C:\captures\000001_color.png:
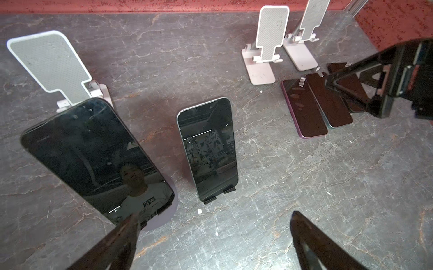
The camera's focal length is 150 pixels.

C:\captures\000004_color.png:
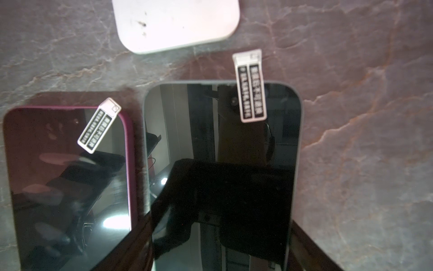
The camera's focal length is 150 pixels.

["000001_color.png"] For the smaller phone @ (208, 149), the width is 6.9 cm.
